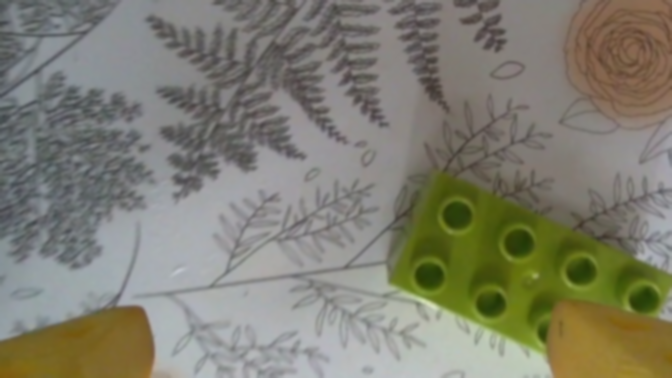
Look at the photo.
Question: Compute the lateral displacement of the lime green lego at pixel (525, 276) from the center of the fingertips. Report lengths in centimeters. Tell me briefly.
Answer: 4.4 centimeters to the right or so.

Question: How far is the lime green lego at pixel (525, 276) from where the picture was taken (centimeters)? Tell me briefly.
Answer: It's about 12.0 centimeters away.

